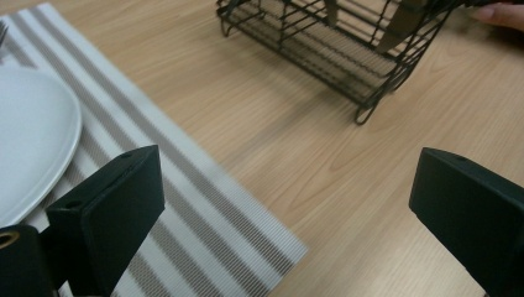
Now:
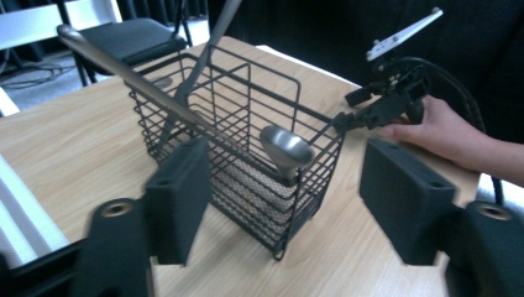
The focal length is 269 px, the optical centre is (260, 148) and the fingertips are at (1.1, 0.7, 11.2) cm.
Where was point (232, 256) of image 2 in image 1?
[311, 118]
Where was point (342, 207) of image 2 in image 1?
[426, 87]
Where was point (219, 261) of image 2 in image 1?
[297, 121]
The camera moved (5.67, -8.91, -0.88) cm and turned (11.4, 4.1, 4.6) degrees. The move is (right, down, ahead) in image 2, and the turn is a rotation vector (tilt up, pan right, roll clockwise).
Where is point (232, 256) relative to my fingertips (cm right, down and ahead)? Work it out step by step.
In image 1: (311, 118)
Lens distortion: small
Corrected for the turn = (311, 118) rotated by (-11.4, -4.1, -4.6) degrees = (291, 169)
Parallax in y = 169 - 256 = -87 px
Pixels from centre = 169 - 148 = 21 px
Depth = (focal length · move down - pixels from centre · move ahead) / parallax = (269 · (-8.91) - 21 · (-0.88)) / (-87) = (-2396.79 - (-18.48)) / (-87) = -2378.31 / (-87) = 27.3 cm
Right of the camera = (x - centre x) · depth / focal length = (232 - 260) · 27.3 / 269 = -2.8 cm
Down from the camera = (y - centre y) · depth / focal length = (256 - 148) · 27.3 / 269 = 11.0 cm
From the fingertips = (right, down, depth) - fingertips = (-2.8, 11.0, 27.3) - (1.1, 0.7, 11.2) = (-3.9, 10.3, 16.1) cm
Is that point where the fingertips would close? no
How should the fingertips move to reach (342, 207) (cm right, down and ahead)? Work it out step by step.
In image 1: (426, 87)
Lens distortion: small
Corrected for the turn = (426, 87) rotated by (-11.4, -4.1, -4.6) degrees = (393, 131)
Parallax in y = 131 - 207 = -76 px
Pixels from centre = 131 - 148 = -17 px
Depth = (focal length · move down - pixels from centre · move ahead) / parallax = (269 · (-8.91) - (-17) · (-0.88)) / (-76) = (-2396.79 - 14.96) / (-76) = -2411.75 / (-76) = 31.7 cm
Right of the camera = (x - centre x) · depth / focal length = (342 - 260) · 31.7 / 269 = 9.7 cm
Down from the camera = (y - centre y) · depth / focal length = (207 - 148) · 31.7 / 269 = 7.0 cm
From the fingertips = (right, down, depth) - fingertips = (9.7, 7.0, 31.7) - (1.1, 0.7, 11.2) = (8.6, 6.3, 20.5) cm
Is that point where the fingertips would close? no
